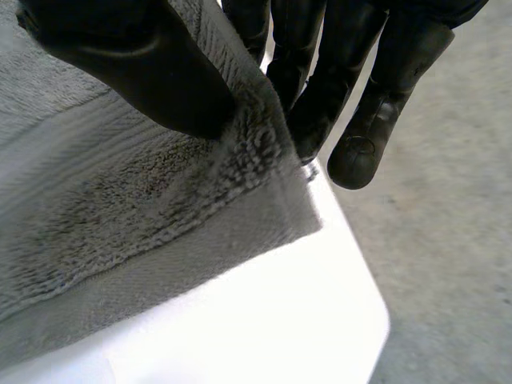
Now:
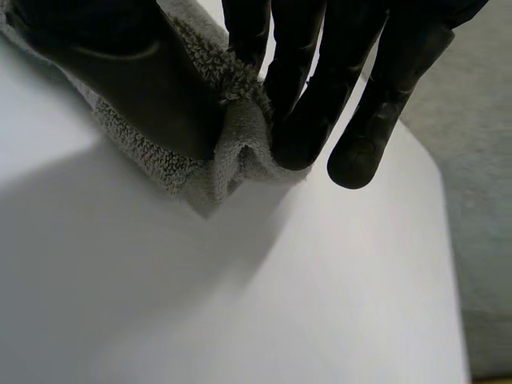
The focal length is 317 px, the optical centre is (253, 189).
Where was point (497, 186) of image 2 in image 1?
[437, 360]
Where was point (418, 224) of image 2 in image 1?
out of view
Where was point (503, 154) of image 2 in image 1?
[447, 336]
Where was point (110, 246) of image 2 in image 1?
out of view
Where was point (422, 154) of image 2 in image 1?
[376, 309]
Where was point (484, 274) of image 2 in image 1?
out of view
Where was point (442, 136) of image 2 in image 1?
[401, 298]
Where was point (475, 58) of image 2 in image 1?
[440, 249]
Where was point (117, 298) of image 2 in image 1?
out of view
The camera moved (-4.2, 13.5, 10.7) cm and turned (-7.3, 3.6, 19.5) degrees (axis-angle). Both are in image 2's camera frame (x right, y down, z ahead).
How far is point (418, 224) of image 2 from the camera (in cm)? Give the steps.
Same point in image 1: out of view, so can't triangulate
Estimated depth ≈ 36.7 cm
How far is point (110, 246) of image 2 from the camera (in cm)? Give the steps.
Same point in image 1: out of view, so can't triangulate
Estimated depth ≈ 13.1 cm
